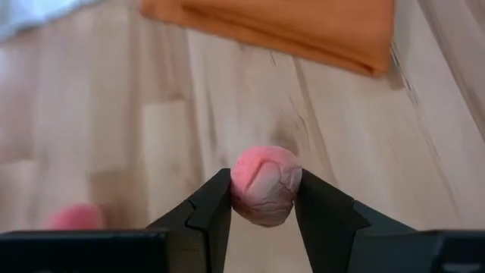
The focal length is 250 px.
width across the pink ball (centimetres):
2.6
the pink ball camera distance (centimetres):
8.8
